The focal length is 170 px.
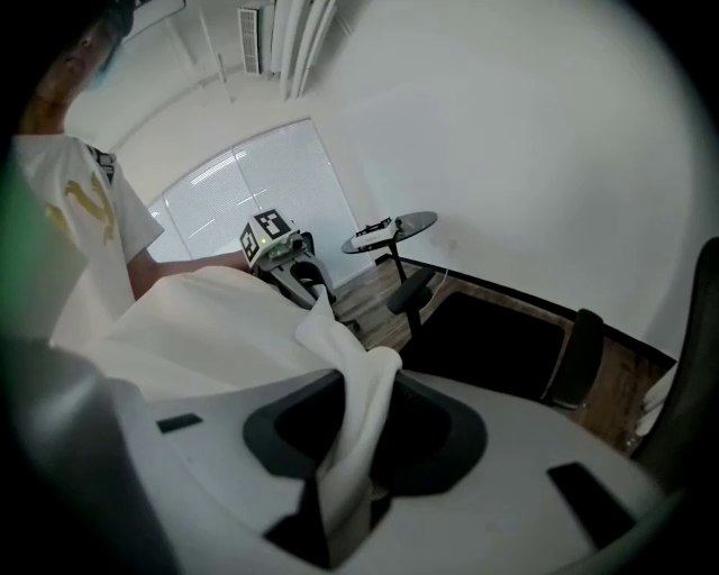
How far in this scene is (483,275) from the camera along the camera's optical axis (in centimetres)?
129.5

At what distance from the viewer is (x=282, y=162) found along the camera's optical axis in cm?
183.4

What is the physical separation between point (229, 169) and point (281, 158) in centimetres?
69.2

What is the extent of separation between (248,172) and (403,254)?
2336 millimetres

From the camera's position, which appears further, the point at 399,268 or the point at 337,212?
the point at 337,212

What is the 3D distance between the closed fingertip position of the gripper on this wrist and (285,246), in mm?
251

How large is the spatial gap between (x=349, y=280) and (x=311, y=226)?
3.171 ft

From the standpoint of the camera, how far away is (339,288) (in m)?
2.464

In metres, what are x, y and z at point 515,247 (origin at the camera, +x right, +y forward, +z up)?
(1.048, 0.930, 0.258)

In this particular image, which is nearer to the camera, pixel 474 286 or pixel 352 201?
pixel 474 286

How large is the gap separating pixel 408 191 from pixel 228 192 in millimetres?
2182

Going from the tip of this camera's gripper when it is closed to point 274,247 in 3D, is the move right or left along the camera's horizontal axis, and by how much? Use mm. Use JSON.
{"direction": "left", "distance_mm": 144}

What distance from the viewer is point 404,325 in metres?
1.360

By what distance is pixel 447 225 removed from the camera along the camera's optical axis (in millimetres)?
1380

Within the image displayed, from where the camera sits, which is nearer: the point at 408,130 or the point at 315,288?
the point at 315,288

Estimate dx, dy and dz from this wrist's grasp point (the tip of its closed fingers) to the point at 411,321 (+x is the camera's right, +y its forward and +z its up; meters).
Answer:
(0.217, 0.608, -0.108)

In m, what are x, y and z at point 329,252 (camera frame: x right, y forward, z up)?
(-0.486, 2.381, 0.469)

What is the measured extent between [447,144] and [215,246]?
8.914 feet

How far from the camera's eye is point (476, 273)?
135.6 centimetres

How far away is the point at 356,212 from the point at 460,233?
152.4 centimetres

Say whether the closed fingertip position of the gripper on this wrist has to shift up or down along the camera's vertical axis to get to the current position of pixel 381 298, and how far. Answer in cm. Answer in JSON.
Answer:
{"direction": "down", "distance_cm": 9.5}

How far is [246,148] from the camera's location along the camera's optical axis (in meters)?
1.590

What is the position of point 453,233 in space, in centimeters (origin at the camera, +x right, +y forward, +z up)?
(79.5, 137.0, 46.0)

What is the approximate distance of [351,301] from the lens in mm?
2028

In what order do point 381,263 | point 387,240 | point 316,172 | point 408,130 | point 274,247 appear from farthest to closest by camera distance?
1. point 381,263
2. point 316,172
3. point 408,130
4. point 387,240
5. point 274,247

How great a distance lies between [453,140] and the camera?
881 millimetres

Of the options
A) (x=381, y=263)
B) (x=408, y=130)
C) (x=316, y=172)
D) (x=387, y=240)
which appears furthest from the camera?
(x=381, y=263)
